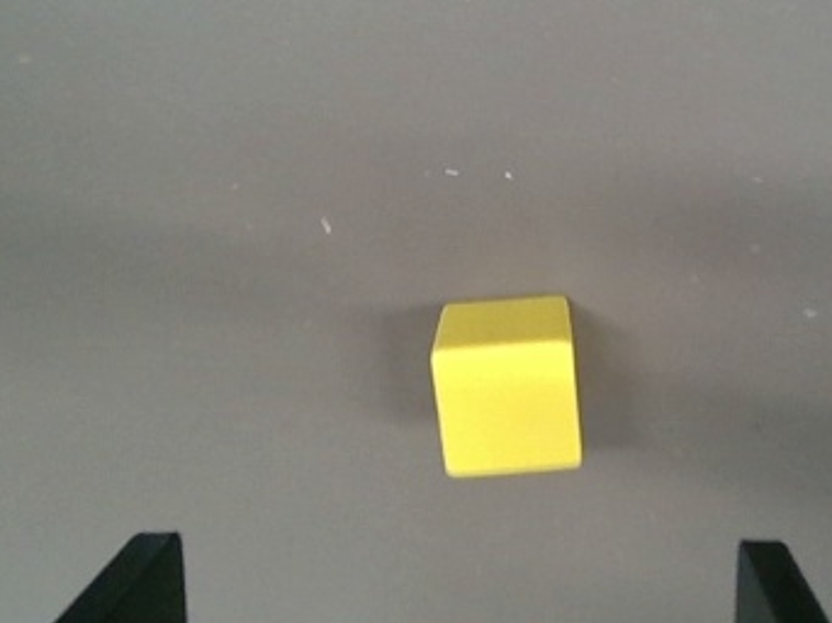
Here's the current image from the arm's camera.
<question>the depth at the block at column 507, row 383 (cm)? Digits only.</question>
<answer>33.2</answer>
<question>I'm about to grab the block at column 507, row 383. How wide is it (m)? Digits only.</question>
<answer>0.051</answer>
